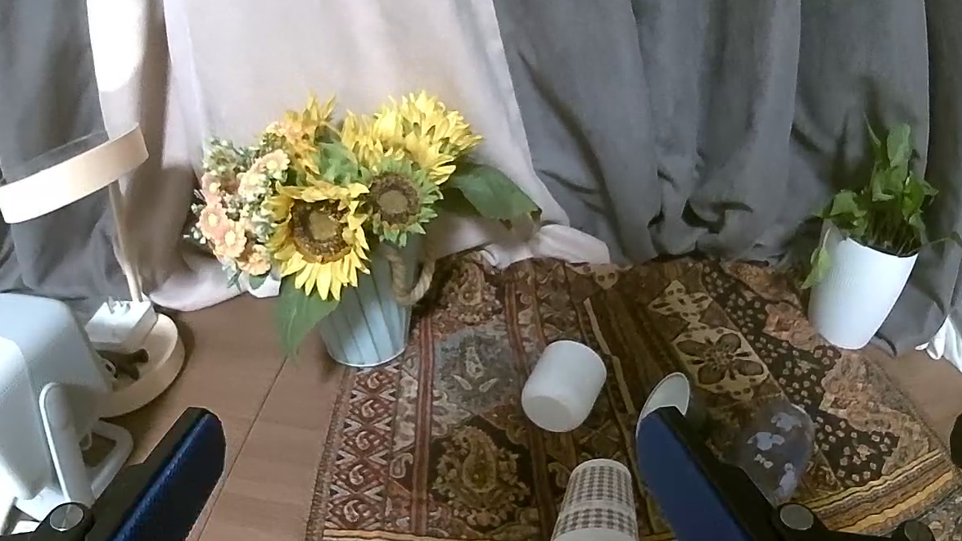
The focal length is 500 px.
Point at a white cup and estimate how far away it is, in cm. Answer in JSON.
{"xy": [566, 382], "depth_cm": 42.1}
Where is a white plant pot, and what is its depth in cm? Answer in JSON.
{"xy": [852, 300], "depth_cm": 44.1}
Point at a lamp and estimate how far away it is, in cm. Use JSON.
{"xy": [65, 175], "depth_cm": 35.2}
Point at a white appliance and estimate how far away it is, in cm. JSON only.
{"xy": [15, 385], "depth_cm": 28.5}
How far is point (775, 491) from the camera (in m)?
0.282
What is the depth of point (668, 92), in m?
0.483
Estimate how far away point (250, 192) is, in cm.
37.8
